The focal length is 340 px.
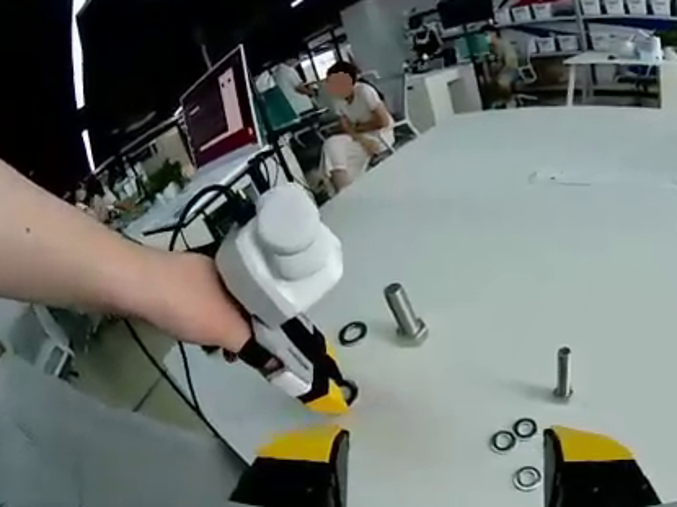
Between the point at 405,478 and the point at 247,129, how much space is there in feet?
2.367

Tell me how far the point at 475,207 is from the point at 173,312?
464 millimetres

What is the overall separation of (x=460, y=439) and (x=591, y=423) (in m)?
0.105

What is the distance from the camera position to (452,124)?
104.5 centimetres

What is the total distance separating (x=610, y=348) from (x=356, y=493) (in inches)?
9.96

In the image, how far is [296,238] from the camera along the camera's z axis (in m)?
0.197

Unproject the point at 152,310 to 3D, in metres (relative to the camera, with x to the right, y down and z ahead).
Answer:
(-0.128, 0.034, 0.207)

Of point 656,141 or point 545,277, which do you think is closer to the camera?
point 545,277

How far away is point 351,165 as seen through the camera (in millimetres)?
2294

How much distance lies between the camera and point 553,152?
0.591 m

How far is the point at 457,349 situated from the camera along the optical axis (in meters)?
0.308

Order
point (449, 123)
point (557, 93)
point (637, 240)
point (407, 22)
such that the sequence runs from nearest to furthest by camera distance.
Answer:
1. point (637, 240)
2. point (449, 123)
3. point (557, 93)
4. point (407, 22)

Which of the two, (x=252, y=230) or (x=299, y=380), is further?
(x=299, y=380)

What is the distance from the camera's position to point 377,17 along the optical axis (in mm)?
4919

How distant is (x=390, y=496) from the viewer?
8.52 inches

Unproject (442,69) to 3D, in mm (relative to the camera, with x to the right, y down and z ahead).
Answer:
(1106, -2254, 3613)

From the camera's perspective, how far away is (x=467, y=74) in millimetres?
3281
